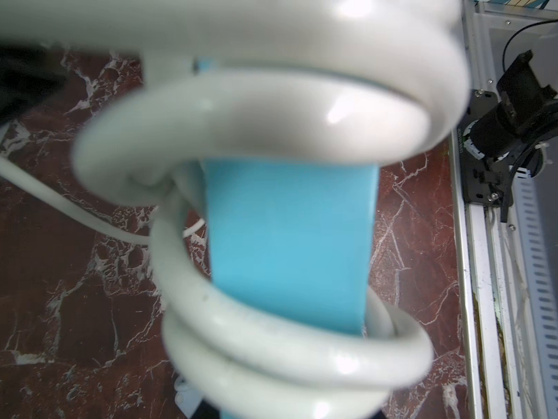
For this image, determine the depth of the surface at [28, 171]. Use meters. Just the number. 0.362
farther from camera: the surface at [214, 226] than the surface at [67, 250]? (yes/no) No
I need the actual distance from the surface at [28, 171] to the surface at [41, 309], not the on-screen one. Use meters. Just the number. 0.193
What's the range from the camera to the surface at [485, 127] in meters? Just the number. 0.336
Estimate the camera's range to the surface at [522, 238]. Use meters. Just the number. 0.341
